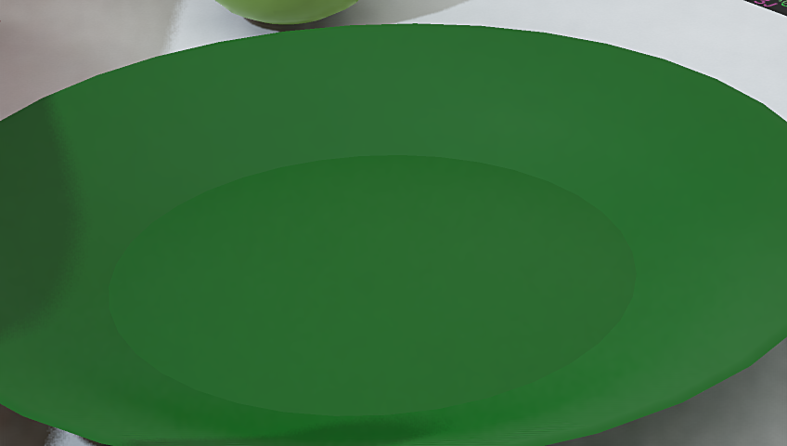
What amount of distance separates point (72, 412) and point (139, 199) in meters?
0.125

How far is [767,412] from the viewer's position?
1.293 feet

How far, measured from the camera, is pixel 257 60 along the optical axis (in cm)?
53.0

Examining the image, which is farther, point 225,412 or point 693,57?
point 693,57

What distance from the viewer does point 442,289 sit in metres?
0.440

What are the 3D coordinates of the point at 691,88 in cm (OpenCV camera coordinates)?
(8.2, -3.7, 49.4)

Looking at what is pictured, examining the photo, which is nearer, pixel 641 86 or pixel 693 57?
pixel 641 86

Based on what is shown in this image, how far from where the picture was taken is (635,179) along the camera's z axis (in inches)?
18.82

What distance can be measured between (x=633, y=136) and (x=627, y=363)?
0.110 m

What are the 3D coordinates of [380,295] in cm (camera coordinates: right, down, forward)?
(-0.3, 1.8, 43.8)

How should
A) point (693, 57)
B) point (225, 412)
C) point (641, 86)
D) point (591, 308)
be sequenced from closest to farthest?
point (225, 412)
point (591, 308)
point (641, 86)
point (693, 57)

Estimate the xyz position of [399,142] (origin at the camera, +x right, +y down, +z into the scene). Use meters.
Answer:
(0.002, -0.023, 0.511)

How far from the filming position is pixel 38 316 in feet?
1.390

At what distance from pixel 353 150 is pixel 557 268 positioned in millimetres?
89

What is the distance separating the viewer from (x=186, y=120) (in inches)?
20.13

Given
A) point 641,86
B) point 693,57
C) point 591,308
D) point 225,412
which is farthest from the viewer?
point 693,57

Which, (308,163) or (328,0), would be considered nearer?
(308,163)

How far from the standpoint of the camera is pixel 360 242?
0.463 metres

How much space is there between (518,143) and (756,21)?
0.440ft

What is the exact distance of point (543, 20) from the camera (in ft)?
1.986

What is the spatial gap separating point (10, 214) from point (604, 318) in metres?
0.154

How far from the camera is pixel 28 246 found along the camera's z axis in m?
0.452

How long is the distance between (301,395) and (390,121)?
13.7 cm
